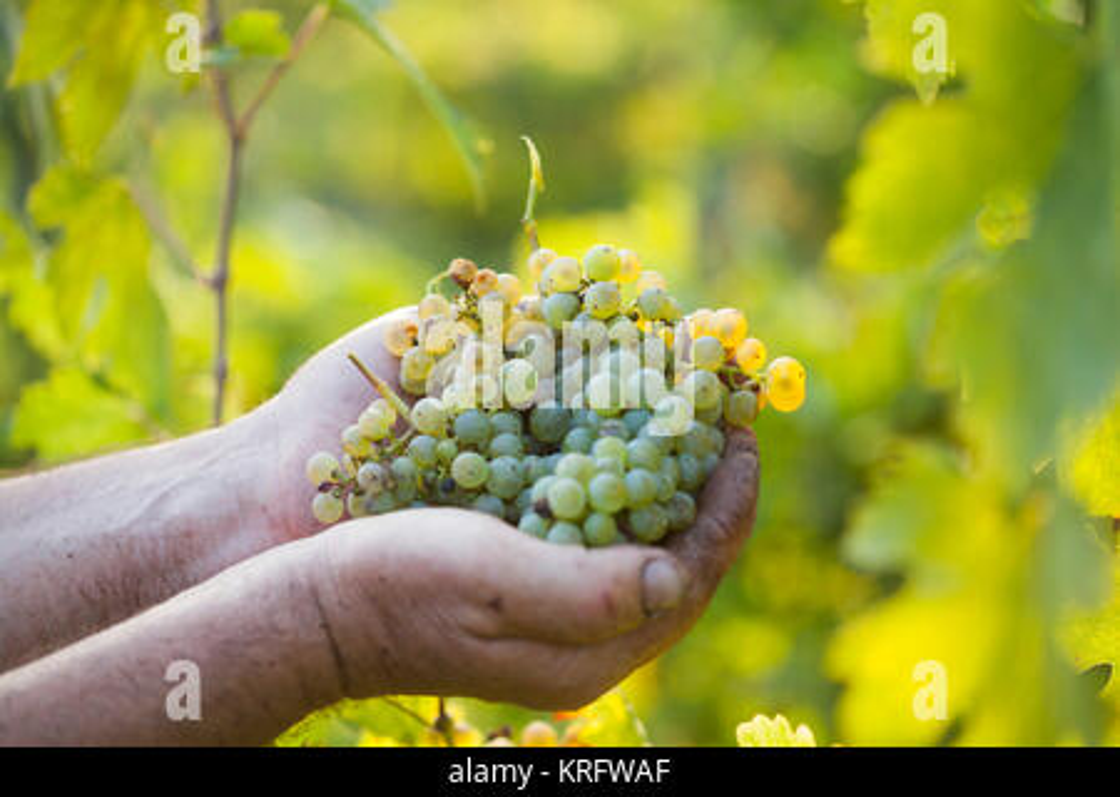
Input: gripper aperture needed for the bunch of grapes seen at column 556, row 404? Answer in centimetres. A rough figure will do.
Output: I'd put it at 11cm.
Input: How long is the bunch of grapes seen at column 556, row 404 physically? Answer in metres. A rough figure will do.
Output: I'd put the bunch of grapes seen at column 556, row 404 at 0.18m.
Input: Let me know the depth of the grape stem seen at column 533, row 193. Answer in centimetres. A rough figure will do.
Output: I'd estimate 66cm.
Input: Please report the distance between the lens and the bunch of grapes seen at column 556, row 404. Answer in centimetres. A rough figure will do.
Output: The depth is 63cm.
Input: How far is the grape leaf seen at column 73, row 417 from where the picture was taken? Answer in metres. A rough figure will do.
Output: It's roughly 0.91m from the lens.
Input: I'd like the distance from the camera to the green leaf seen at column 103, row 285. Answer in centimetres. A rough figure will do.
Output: The camera is 91cm from the green leaf seen at column 103, row 285.
